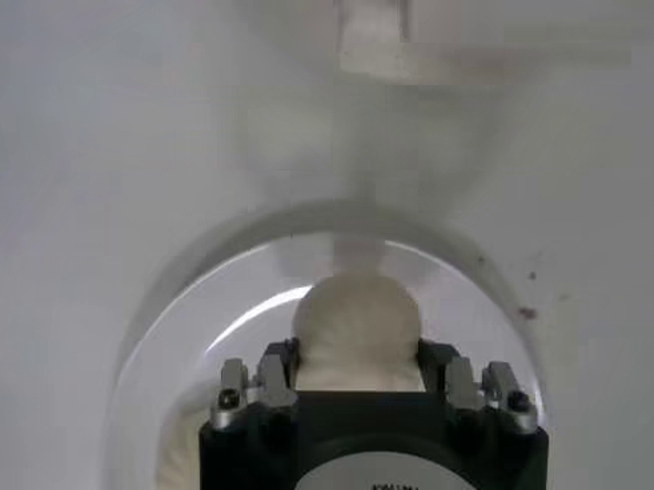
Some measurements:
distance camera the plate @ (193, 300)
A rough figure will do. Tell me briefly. 29 cm, roughly.
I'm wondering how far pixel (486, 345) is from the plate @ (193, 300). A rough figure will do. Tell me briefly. Estimated: 21 cm.
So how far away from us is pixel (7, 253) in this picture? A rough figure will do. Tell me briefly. Roughly 31 cm.
